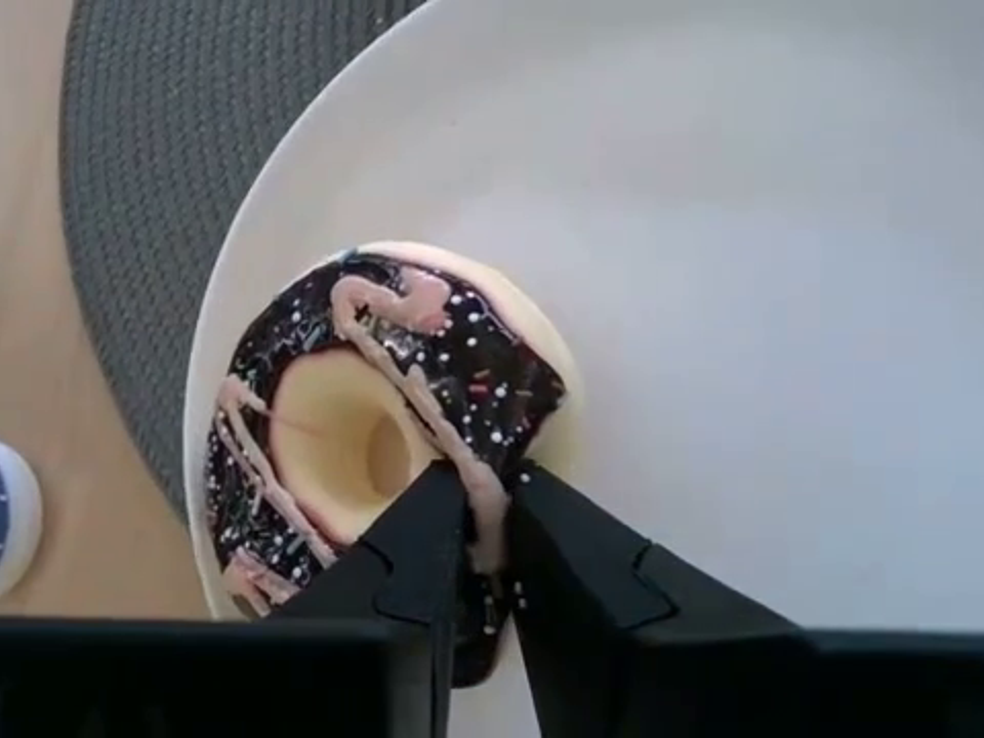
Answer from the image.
Input: Looking at the image, how far left or right of the fingertips is the white plate seen at x=804, y=244, in inches?
Output: right 2.6
Input: What distance along the pointing axis separates the jaws from the white plate seen at x=804, y=244, in inches? Leave out the unit.
Output: 1.1
Input: In the wrist cam, what up/down offset separates the end effector's pointing axis from the white plate seen at x=804, y=244, in inches?
Output: up 1.4
